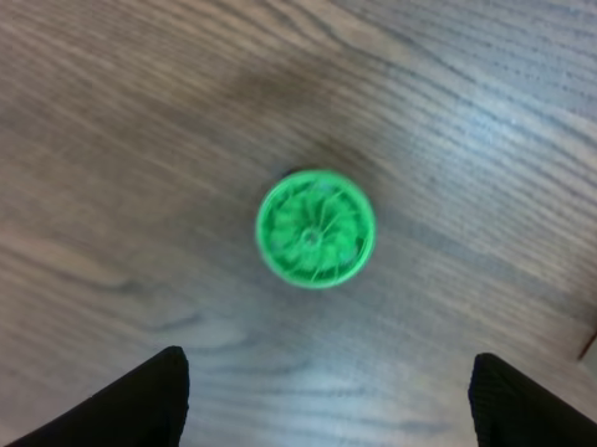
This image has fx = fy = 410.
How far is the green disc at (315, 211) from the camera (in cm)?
17.4
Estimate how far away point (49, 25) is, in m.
0.18
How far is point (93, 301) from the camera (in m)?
0.21
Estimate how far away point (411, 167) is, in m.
0.19
